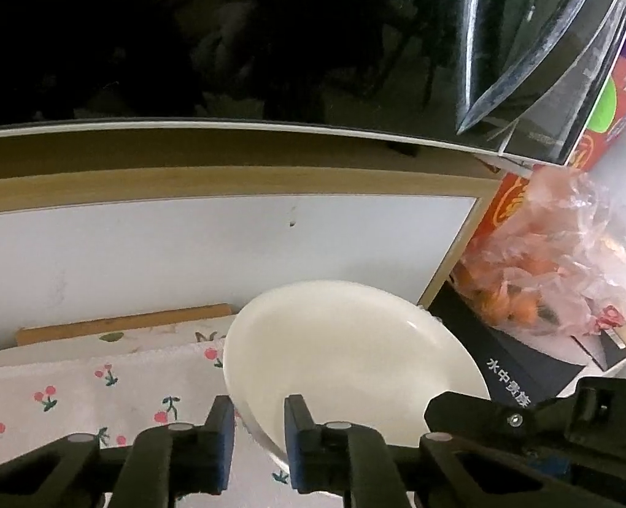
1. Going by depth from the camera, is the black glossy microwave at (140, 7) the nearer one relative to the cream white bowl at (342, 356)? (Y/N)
Y.
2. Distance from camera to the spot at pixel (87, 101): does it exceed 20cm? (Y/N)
N.
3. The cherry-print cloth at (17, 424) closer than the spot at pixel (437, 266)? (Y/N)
Y.
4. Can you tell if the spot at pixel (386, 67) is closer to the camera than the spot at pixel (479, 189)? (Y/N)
Y.
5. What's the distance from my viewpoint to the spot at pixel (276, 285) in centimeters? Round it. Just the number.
27
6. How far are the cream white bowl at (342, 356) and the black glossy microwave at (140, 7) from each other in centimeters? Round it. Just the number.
17
